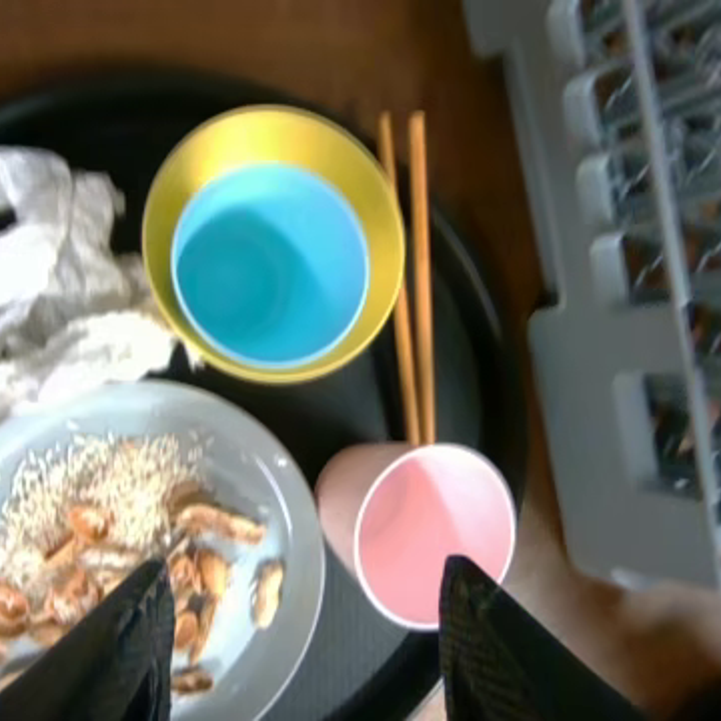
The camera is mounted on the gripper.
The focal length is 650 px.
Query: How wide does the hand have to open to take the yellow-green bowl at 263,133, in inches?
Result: Approximately 4.5 in.
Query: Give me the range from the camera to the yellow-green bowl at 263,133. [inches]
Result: Approximately 11.4 in.
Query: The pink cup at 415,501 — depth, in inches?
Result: Approximately 12.4 in.
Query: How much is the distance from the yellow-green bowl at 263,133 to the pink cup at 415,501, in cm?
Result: Approximately 18.5 cm.
